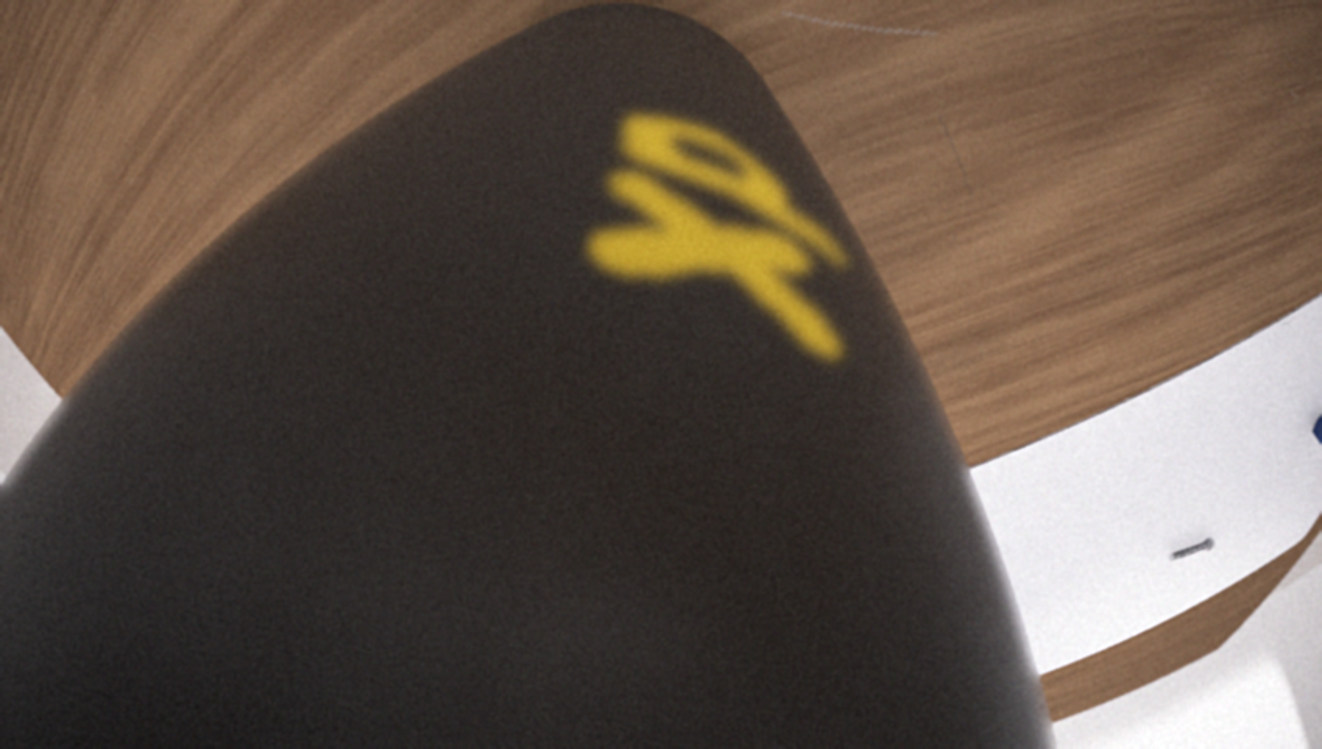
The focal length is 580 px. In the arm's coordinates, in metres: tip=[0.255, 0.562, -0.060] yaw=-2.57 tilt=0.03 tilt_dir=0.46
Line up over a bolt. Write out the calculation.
Bolt: at (1194, 548)
Where the gripper would land: (661, 429)
Gap right in the image: about 0.301 m
Gap up in the image: about -0.098 m
Image right, in the arm's axes = (cos(yaw), sin(yaw)) = (cos(-2.57), sin(-2.57)) = (-0.841, -0.541)
Image up, in the arm's axes = (-sin(yaw), cos(yaw)) = (0.541, -0.841)
Move = gap right * image right + gap up * image up = 0.301 * (-0.841, -0.541) + (-0.098) * (0.541, -0.841) = (-0.306, -0.080) m
Goal = tip + move = (0.255, 0.562) + (-0.306, -0.080) = (-0.051, 0.482) m
Length of the move = sqrt((-0.306)^2 + (-0.080)^2) = 0.316 m
Already lined up (within 0.02 m)? 0.316 >= 0.02, so no
